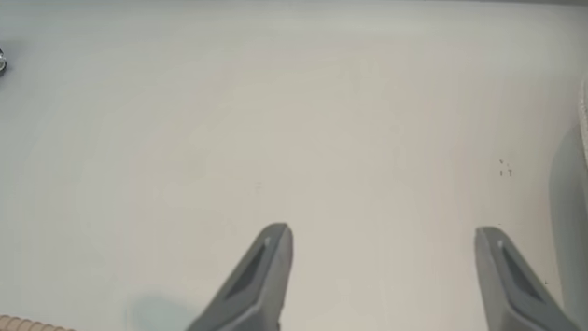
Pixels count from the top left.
### Where along the depth axis is the point at (553, 43), counting from the camera? A rough figure will do.
498 mm

### Find the distance between the point at (113, 171) and the camera. A rough figure will do.
501 mm

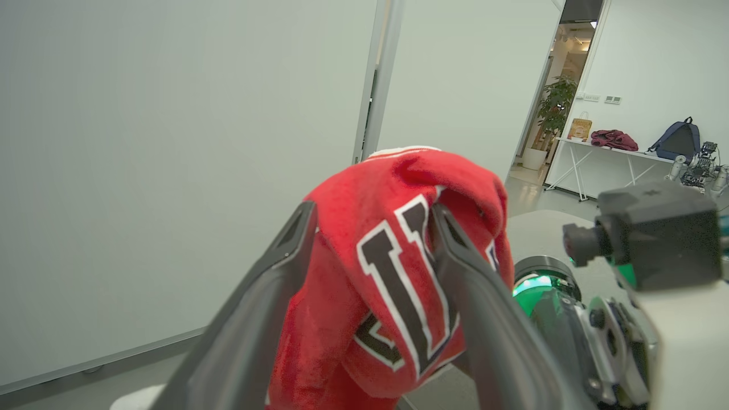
### Where along the depth axis is the jersey at (393, 273), counting from the camera? A rough figure will do.
89 mm

### Find the distance between the point at (256, 145) and the camera. A rough figure will do.
590 mm

